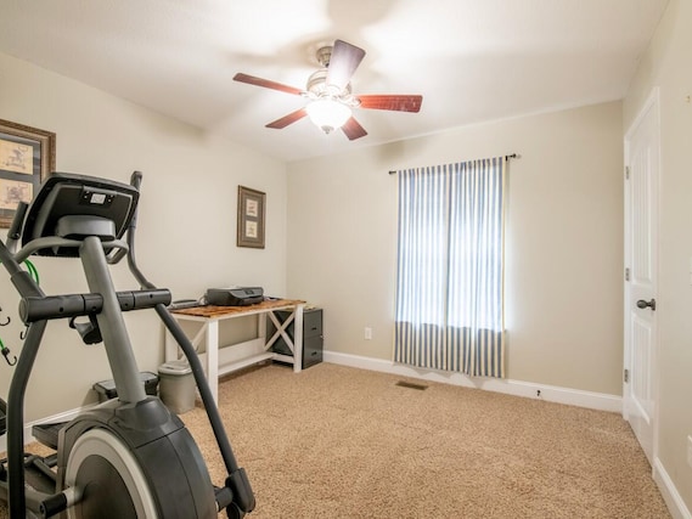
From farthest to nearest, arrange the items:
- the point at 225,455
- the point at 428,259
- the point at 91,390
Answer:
the point at 428,259
the point at 91,390
the point at 225,455

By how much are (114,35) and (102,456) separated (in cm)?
217

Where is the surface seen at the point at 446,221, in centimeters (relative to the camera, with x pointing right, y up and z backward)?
(96, 36, -340)

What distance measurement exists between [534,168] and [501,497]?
8.13 feet

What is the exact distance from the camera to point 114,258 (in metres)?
1.56

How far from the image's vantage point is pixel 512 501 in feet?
5.64

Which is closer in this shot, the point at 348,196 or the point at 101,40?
the point at 101,40

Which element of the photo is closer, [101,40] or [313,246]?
[101,40]

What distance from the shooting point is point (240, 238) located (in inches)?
150

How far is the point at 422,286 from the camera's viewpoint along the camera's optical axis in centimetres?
352

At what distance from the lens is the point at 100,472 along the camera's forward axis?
1.17 m

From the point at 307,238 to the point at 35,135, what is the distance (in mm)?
2564

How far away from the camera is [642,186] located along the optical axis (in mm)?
2244

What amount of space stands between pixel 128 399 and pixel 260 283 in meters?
2.94

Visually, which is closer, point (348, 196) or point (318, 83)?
point (318, 83)

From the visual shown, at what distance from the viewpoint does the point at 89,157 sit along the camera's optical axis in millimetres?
2590

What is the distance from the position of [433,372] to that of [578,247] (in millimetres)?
1689

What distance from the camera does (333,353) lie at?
4.06 m

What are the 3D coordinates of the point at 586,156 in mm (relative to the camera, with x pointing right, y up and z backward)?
(1918, 824, -2829)

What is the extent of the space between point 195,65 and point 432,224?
2339mm

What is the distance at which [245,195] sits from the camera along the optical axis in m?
3.87

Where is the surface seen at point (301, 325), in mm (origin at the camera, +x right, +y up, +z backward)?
(-469, -685, -3731)

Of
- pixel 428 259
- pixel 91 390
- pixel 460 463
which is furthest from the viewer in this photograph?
pixel 428 259
